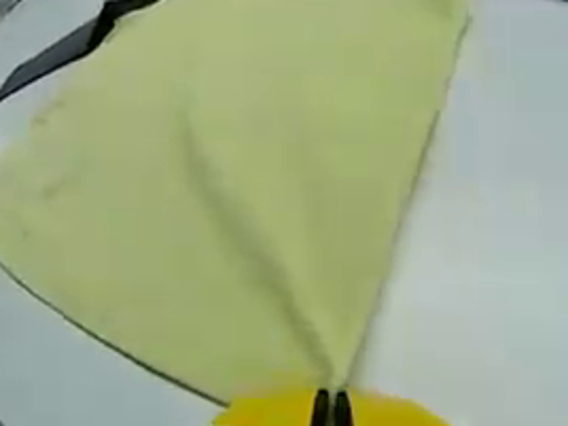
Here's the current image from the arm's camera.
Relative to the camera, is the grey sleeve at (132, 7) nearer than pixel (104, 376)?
No
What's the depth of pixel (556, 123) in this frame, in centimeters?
~14.1 cm
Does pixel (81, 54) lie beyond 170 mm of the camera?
Yes
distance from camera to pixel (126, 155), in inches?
~9.7 in
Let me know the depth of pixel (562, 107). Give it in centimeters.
~14.4 cm
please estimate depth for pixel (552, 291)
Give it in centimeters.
~11.0 cm
